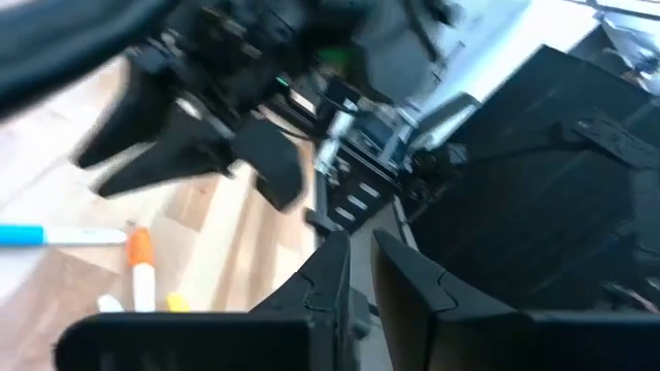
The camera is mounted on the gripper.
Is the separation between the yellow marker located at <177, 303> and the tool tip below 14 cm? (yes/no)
no
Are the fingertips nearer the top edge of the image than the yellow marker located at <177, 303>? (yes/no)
yes
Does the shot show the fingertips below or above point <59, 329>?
above
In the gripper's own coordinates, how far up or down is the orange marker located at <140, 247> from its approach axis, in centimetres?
down by 8.1 cm
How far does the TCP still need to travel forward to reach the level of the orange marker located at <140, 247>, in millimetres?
roughly 138 mm
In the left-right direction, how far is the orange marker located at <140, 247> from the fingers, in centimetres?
left by 16.5 cm
